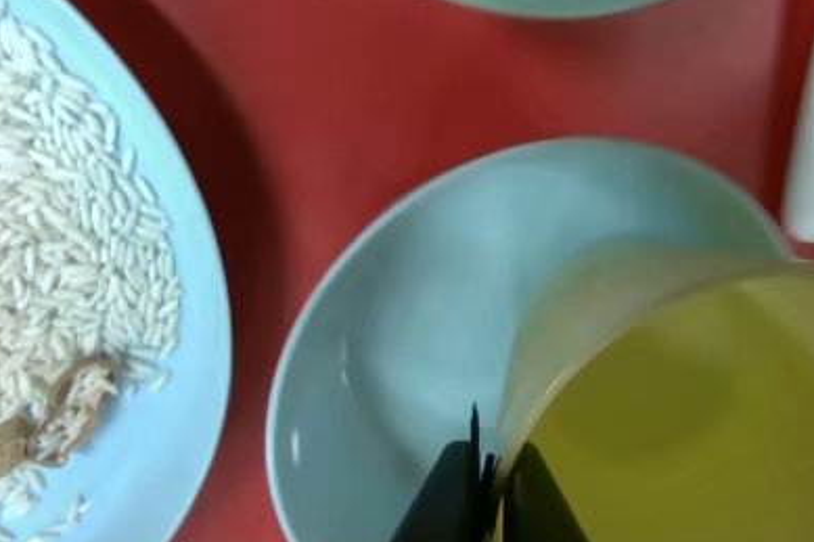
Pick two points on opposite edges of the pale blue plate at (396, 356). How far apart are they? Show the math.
Physical span: about 13.0 cm
Edges: (270, 479), (685, 157)
Span in pixels = sqrt((685 - 270)^2 + (479 - 157)^2) = 525 px
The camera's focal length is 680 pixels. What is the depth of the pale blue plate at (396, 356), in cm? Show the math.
Distance = focal length * physical span / span in pixels = 680 * 13.0 / 525 = 16.8 cm
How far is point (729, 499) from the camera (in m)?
0.136
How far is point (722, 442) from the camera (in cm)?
14.2
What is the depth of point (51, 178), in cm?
13.9
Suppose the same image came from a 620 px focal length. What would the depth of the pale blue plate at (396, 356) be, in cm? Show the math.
Distance = focal length * physical span / span in pixels = 620 * 13.0 / 525 = 15.4 cm
